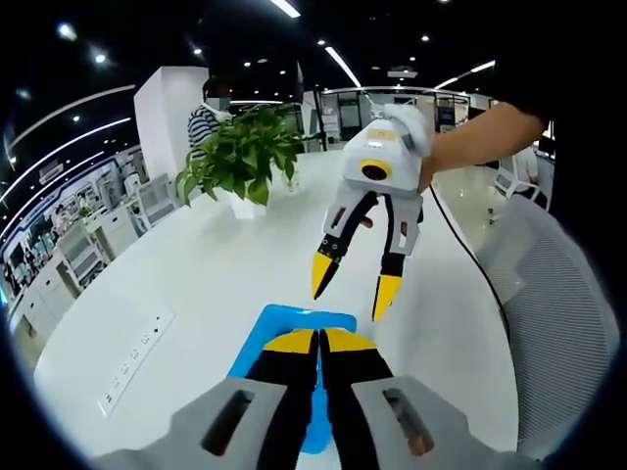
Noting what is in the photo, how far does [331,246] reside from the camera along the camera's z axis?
0.715 ft

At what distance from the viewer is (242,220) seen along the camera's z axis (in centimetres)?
64.5

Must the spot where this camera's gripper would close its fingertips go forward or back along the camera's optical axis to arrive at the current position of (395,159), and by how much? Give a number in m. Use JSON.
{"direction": "forward", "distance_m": 0.033}

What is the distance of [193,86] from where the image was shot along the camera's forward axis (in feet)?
7.192

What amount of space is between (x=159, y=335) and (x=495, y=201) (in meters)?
3.776

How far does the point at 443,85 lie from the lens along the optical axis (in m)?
3.957

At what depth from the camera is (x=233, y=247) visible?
1.664ft

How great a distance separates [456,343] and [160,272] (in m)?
0.666

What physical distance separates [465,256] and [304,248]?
14.21 inches

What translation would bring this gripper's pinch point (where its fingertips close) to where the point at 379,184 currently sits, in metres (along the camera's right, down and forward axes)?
(0.056, -0.108, 0.074)

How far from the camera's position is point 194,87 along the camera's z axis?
221.4 centimetres

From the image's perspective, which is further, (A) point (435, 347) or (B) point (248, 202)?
(B) point (248, 202)

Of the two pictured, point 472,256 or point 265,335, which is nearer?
point 265,335

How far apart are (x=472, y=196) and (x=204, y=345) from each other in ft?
11.657

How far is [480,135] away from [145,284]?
76.1 cm

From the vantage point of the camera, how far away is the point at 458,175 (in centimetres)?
342.3

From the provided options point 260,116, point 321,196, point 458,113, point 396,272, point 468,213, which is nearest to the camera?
point 396,272

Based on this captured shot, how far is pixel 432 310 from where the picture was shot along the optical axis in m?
0.270

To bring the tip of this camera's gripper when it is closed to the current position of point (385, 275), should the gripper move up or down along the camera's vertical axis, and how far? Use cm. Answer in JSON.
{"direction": "up", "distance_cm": 2.1}

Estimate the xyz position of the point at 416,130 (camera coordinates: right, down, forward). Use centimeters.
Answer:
(8.3, -8.9, 14.5)

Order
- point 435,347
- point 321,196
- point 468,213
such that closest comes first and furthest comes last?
point 435,347 < point 321,196 < point 468,213

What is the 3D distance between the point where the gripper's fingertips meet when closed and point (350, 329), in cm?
13.1

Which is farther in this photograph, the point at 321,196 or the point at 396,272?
the point at 321,196

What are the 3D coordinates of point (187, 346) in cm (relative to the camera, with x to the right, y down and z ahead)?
(-21.5, 18.1, 25.6)

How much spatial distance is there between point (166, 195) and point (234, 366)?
2584mm

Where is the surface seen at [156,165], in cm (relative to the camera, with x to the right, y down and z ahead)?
(-253.5, -110.0, 237.0)

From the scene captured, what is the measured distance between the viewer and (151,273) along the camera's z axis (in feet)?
1.447
